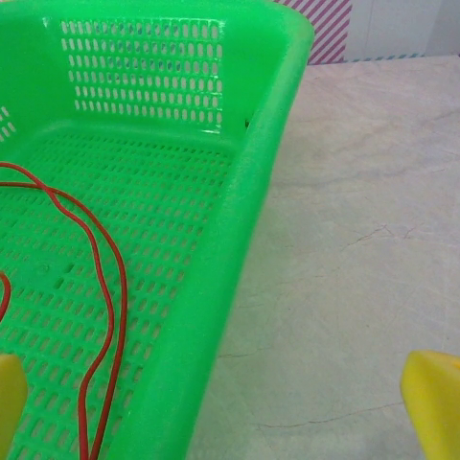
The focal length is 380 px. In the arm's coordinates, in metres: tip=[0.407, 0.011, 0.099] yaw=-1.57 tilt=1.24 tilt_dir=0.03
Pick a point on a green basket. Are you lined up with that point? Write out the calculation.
Green basket: at (259, 164)
Going straight down, the gripper lands at: (214, 386)
Gap right in the image: about 0.019 m
Gap up in the image: about 0.080 m
Image right, in the arm's axes = (cos(yaw), sin(yaw)) = (cos(-1.57), sin(-1.57)) = (0.001, -1.000)
Image up, in the arm's axes = (-sin(yaw), cos(yaw)) = (1.000, 0.001)
Move = gap right * image right + gap up * image up = 0.019 * (0.001, -1.000) + 0.080 * (1.000, 0.001) = (0.080, -0.019) m
Target = tip + move = (0.407, 0.011) + (0.080, -0.019) = (0.487, -0.008) m
Length of the move = sqrt(0.080^2 + (-0.019)^2) = 0.082 m
Lined up (within 0.02 m)? 0.082 >= 0.02, so no
